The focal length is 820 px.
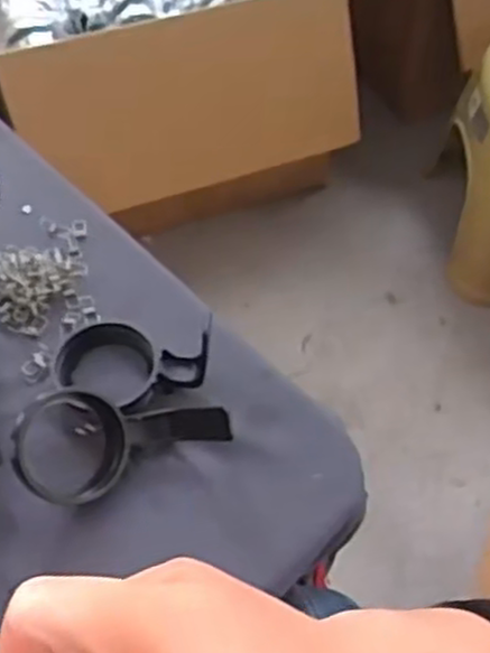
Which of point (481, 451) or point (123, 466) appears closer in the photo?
point (123, 466)

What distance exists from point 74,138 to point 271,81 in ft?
0.837

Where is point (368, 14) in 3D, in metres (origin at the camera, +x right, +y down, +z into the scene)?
(0.165, -0.418, 1.088)

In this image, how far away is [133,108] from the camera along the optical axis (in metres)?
1.017

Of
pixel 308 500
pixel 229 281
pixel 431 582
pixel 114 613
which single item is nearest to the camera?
pixel 114 613

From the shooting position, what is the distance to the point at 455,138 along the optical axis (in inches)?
40.16

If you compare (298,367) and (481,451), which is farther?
(298,367)

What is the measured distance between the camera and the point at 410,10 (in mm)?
1046

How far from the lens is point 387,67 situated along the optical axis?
110.3 centimetres

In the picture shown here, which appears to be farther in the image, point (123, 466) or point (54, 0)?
point (54, 0)

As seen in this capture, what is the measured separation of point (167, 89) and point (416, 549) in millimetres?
623

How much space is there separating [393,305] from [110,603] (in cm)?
86.6

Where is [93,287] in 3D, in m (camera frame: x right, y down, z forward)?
(-0.110, -0.028, 0.604)

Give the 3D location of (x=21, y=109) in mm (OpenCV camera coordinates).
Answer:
(-269, -263, 1007)

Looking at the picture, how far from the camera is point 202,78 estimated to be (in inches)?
39.39

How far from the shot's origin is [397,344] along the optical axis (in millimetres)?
1008

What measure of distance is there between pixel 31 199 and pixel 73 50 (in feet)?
1.332

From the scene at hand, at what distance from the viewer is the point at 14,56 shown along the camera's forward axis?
97.3 cm

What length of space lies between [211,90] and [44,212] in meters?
0.428

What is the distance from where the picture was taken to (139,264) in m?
0.618

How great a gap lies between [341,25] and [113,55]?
0.899 feet

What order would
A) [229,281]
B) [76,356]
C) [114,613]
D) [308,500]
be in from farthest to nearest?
[229,281] → [76,356] → [308,500] → [114,613]

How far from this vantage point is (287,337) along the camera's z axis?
107.3cm
